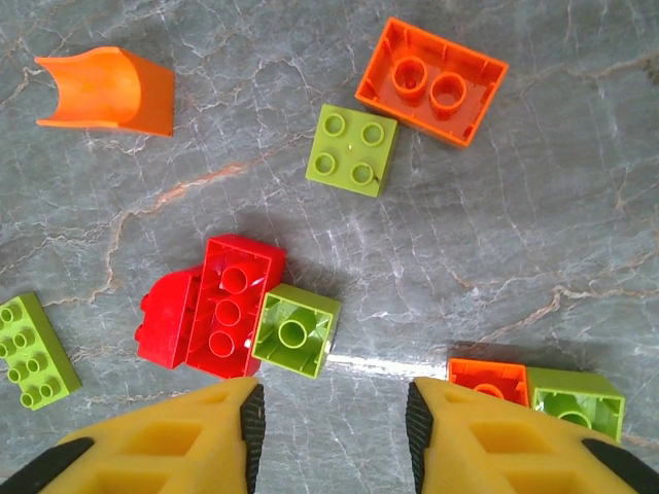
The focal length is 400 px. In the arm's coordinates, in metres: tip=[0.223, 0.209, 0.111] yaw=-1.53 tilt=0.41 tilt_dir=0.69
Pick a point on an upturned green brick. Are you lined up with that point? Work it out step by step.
Upturned green brick: at (296, 329)
Where the gripper would land: (388, 292)
Gap right in the picture ≈ -0.041 m
Gap up in the picture ≈ -0.016 m
Picture right, in the arm's axes = (cos(yaw), sin(yaw)) = (cos(-1.53), sin(-1.53)) = (0.041, -0.999)
Picture up, in the arm's axes = (-sin(yaw), cos(yaw)) = (0.999, 0.041)
Move = gap right × picture right + gap up × picture up = -0.041 × (0.041, -0.999) + (-0.016) × (0.999, 0.041) = (-0.018, 0.040) m
New position = tip + move = (0.223, 0.209) + (-0.018, 0.040) = (0.205, 0.249) m
Length of the move = √((-0.018)² + 0.040²) = 0.044 m
Lined up (within 0.02 m)? 0.044 ≥ 0.02, so no
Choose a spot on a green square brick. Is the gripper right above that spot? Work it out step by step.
Green square brick: at (351, 150)
Where the gripper would land: (388, 292)
Gap right in the picture ≈ -0.013 m
Gap up in the picture ≈ 0.063 m
Picture right, in the arm's axes = (cos(yaw), sin(yaw)) = (cos(-1.53), sin(-1.53)) = (0.041, -0.999)
Picture up, in the arm's axes = (-sin(yaw), cos(yaw)) = (0.999, 0.041)
Move = gap right × picture right + gap up × picture up = -0.013 × (0.041, -0.999) + 0.063 × (0.999, 0.041) = (0.062, 0.016) m
New position = tip + move = (0.223, 0.209) + (0.062, 0.016) = (0.285, 0.225) m
Length of the move = √(0.062² + 0.016²) = 0.064 m
Lined up (within 0.02 m)? 0.064 ≥ 0.02, so no
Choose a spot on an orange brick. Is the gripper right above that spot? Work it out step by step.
Orange brick: at (431, 82)
Where the gripper would land: (388, 292)
Gap right in the picture ≈ 0.018 m
Gap up in the picture ≈ 0.088 m
Picture right, in the arm's axes = (cos(yaw), sin(yaw)) = (cos(-1.53), sin(-1.53)) = (0.041, -0.999)
Picture up, in the arm's axes = (-sin(yaw), cos(yaw)) = (0.999, 0.041)
Move = gap right × picture right + gap up × picture up = 0.018 × (0.041, -0.999) + 0.088 × (0.999, 0.041) = (0.089, -0.014) m
New position = tip + move = (0.223, 0.209) + (0.089, -0.014) = (0.312, 0.195) m
Length of the move = √(0.089² + (-0.014)²) = 0.090 m
Lined up (within 0.02 m)? 0.090 ≥ 0.02, so no
